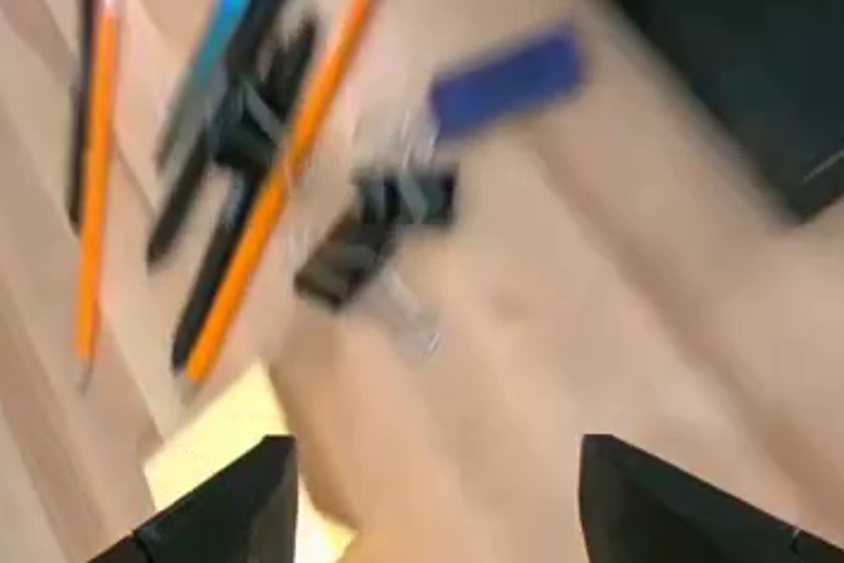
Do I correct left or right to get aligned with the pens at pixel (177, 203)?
left
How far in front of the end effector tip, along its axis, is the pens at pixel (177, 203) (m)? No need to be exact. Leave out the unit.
0.21
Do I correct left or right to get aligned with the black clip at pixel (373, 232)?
left
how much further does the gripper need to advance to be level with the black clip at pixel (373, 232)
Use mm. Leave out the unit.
165
